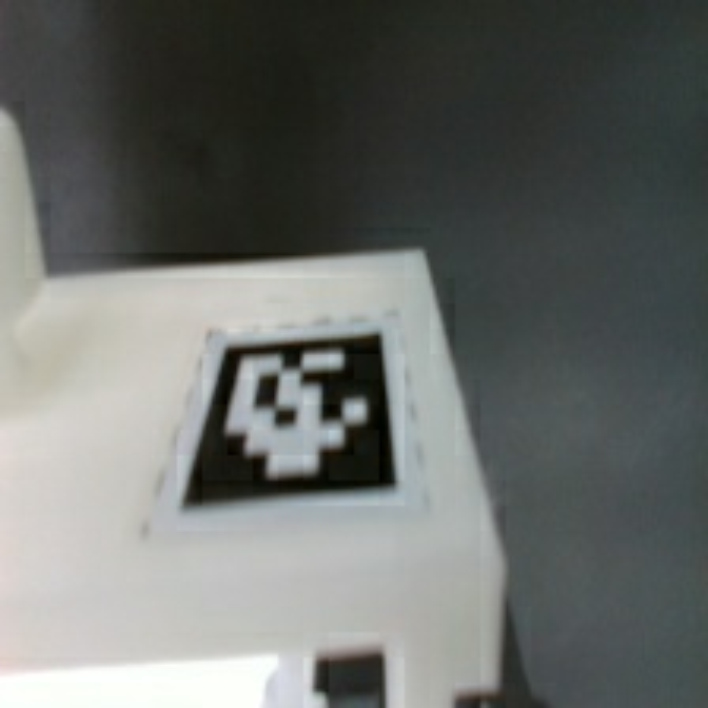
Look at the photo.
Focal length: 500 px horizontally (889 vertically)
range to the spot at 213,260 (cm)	14.3
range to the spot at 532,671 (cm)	17.7
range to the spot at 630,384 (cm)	15.2
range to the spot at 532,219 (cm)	14.1
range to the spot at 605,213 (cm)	14.1
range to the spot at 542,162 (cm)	13.8
